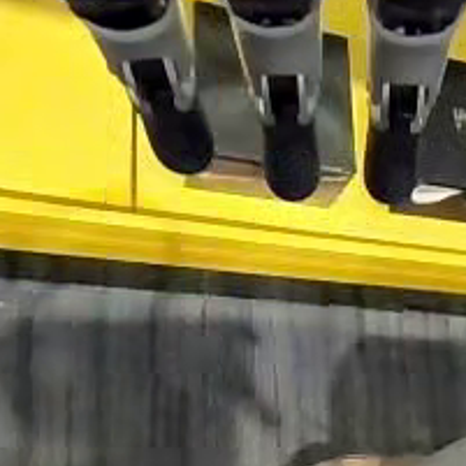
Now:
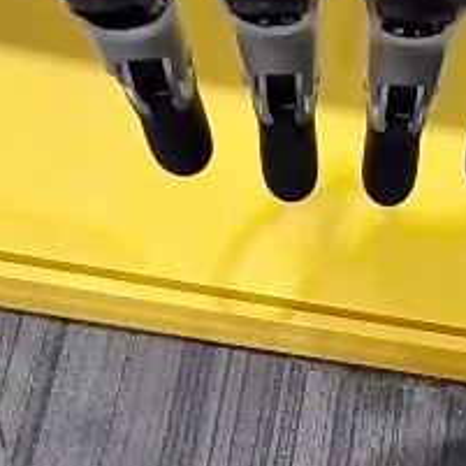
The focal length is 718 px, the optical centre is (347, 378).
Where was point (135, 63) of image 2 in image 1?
on the gripper
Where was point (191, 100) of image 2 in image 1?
on the gripper
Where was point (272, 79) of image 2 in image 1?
on the gripper
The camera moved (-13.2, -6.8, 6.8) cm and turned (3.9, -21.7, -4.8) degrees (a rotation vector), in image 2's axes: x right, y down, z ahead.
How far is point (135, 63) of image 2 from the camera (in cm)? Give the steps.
Same point in image 1: it moves with the camera, so can't triangulate
Depth ≈ 12.7 cm
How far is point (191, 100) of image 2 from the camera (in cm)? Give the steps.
Same point in image 1: it moves with the camera, so can't triangulate
Depth ≈ 14.3 cm
